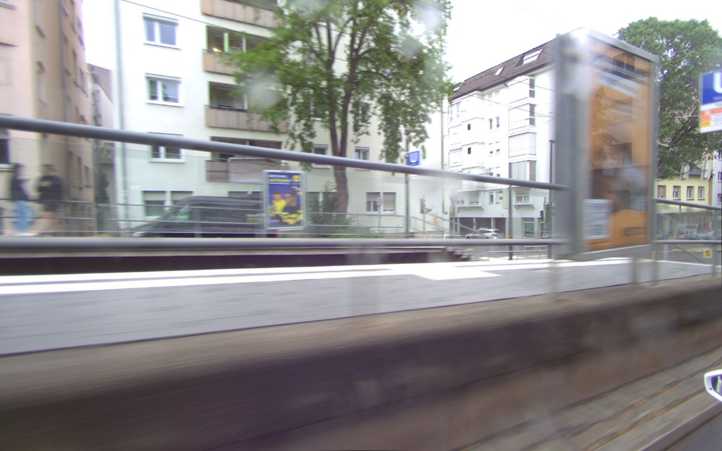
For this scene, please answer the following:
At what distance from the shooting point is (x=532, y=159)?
3759 centimetres

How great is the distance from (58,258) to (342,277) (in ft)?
27.4

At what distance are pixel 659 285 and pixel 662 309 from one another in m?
0.23

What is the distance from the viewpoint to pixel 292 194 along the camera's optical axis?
40.7ft

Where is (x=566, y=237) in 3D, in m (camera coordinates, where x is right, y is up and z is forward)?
(1.69, -0.07, 3.09)

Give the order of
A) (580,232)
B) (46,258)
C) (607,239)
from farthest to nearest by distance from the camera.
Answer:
(46,258) > (607,239) > (580,232)

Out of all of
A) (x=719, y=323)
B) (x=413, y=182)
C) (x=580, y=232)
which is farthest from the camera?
(x=413, y=182)

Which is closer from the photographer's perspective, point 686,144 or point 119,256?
point 119,256

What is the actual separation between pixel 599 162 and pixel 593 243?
69 centimetres

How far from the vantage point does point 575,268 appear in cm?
474

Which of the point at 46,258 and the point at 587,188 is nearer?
the point at 587,188

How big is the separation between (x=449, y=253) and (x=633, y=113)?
11.0 meters

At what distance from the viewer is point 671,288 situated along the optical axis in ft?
12.2

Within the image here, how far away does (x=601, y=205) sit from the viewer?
3.27 m

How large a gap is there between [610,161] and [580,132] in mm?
564

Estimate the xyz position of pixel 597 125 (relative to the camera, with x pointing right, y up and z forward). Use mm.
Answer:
(2017, 850, 3200)

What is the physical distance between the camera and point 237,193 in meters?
20.5

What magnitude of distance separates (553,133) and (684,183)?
5626 centimetres

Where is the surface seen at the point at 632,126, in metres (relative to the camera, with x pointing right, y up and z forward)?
(2.60, 0.95, 3.58)

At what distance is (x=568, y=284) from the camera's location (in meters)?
3.39

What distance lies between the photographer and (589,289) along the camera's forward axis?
3334mm

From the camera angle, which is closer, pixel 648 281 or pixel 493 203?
pixel 648 281

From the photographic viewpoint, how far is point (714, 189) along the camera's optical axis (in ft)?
157
